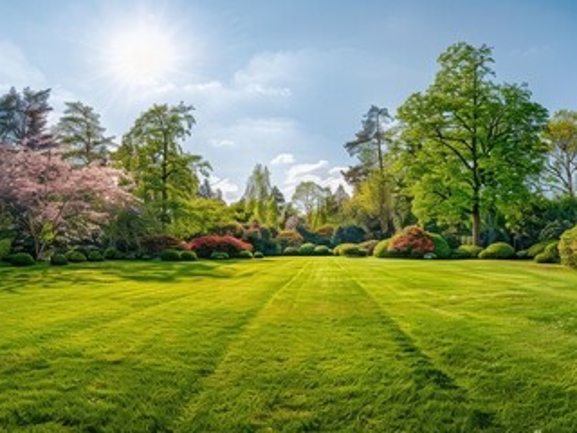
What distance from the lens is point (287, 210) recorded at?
60.5 m

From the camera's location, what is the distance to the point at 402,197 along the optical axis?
39.9 metres

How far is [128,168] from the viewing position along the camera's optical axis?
33318mm

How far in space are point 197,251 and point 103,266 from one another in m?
7.42

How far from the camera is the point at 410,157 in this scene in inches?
1225

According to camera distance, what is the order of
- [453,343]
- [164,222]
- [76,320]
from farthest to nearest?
1. [164,222]
2. [76,320]
3. [453,343]

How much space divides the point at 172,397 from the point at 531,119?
1125 inches

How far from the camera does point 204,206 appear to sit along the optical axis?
106 feet

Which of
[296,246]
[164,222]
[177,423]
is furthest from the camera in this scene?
[296,246]

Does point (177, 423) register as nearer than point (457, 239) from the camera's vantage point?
Yes

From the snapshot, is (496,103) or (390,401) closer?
(390,401)

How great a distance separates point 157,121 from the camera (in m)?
31.3

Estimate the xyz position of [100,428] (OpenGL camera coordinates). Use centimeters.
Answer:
(-138, -155, -427)

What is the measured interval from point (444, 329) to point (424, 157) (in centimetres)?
2379

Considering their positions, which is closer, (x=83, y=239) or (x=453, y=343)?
(x=453, y=343)

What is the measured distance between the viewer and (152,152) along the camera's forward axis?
103ft

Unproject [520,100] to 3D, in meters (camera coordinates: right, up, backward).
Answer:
(11.59, 5.83, -29.76)

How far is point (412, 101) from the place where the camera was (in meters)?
30.7

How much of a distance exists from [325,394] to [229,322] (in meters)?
3.06

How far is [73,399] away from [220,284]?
8944 millimetres

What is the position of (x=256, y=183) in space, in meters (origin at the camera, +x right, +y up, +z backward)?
(-3.26, 3.41, -59.90)

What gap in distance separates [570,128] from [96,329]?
44.1 meters

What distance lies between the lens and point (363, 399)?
15.7ft
